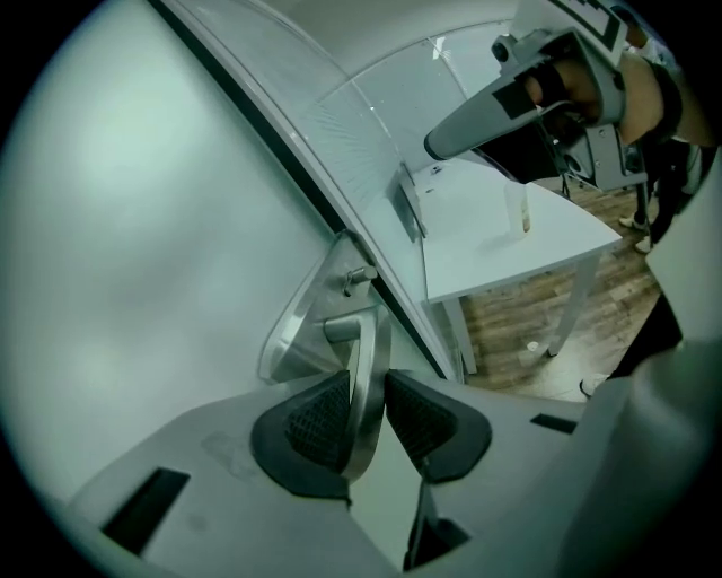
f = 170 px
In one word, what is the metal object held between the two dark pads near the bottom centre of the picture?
Handle
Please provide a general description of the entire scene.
The photo is a fisheye view of an indoor space, with a gripper's dark-padded fingers closed around a metal handle mounted on a pale, frosted panel. To the right, a white piece of furniture stands on a wood-patterned floor in front of glass panels. A hand holding another grey device is visible at the upper right, and parts of people can be seen at the right edge.
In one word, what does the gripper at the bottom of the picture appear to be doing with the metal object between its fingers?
Grasping
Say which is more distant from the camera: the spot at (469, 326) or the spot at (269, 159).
spot at (469, 326)
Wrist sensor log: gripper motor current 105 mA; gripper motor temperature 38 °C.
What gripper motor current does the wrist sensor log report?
The reported gripper motor current is 105 mA.
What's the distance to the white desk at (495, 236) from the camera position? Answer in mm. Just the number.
481
